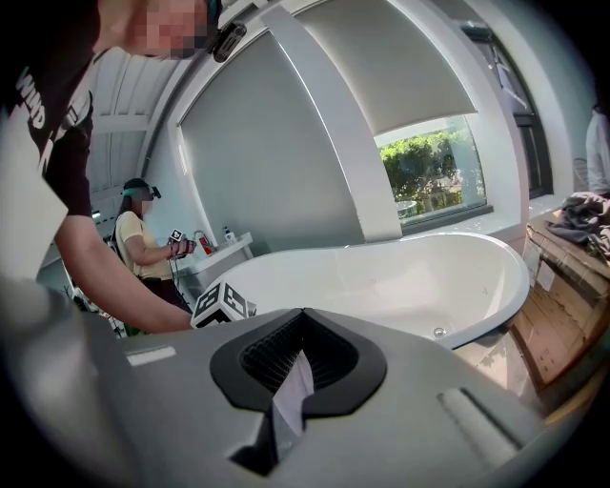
Find the depth of the point at [222, 263].
1: 33.2 inches 2: 15.7 inches
Answer: 1
Does the camera see the point at [311, 127] at a greater distance than the point at [254, 241]?
1: No 2: Yes
Answer: 1
Pick the nearer of the point at [401, 155] and the point at [191, 177].
1: the point at [191, 177] 2: the point at [401, 155]
Answer: 2
How far away does the point at [252, 229] sit from the point where this was shot?
1: 33.5 inches 2: 49.1 inches
Answer: 2
How far would I have to move to get from the point at [252, 229] to the point at [191, 177] in a straight line?
1: 21.0 inches 2: 41.7 inches 3: 10.6 inches
Answer: 2
